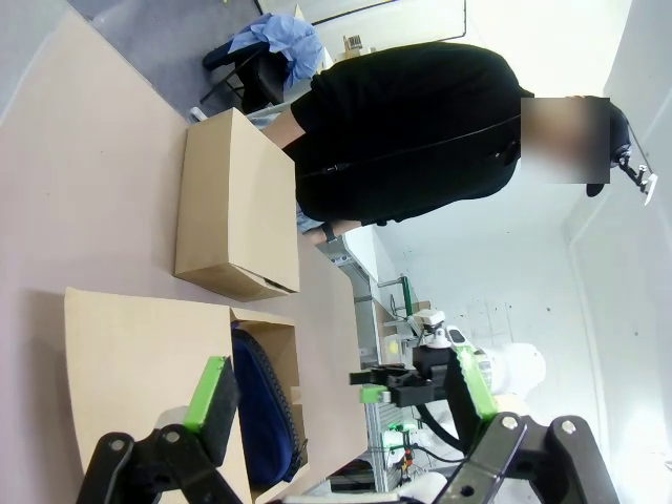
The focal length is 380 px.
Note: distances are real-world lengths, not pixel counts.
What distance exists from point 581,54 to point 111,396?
3374mm

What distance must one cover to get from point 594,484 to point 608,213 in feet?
11.966

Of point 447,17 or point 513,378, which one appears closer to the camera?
point 513,378

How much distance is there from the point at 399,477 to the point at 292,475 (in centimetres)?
198.3

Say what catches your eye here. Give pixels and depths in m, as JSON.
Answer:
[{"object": "pouch", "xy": [264, 403], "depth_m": 0.432}]

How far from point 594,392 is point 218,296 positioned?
358.4cm

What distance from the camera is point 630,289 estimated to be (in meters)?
2.457

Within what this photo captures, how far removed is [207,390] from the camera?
0.367 ft

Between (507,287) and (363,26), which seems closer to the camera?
(363,26)

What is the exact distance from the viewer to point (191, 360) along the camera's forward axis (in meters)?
0.350

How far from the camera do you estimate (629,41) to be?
194.6 centimetres

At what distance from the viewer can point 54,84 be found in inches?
11.41

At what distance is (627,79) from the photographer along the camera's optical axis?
2135 mm

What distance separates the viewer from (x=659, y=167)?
1.971m

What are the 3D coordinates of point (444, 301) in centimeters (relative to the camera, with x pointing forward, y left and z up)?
(373.7, -110.1, -44.9)

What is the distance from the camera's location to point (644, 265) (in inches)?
89.30

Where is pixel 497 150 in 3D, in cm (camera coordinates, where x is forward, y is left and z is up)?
(76.1, -35.3, 23.4)

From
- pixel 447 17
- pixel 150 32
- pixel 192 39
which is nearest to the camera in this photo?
pixel 150 32
